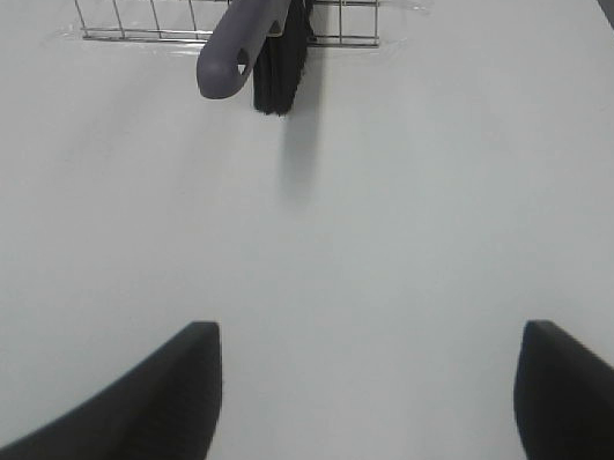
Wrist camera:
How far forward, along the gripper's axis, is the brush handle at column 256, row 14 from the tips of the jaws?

30.8 centimetres

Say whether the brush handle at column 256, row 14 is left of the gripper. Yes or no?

yes

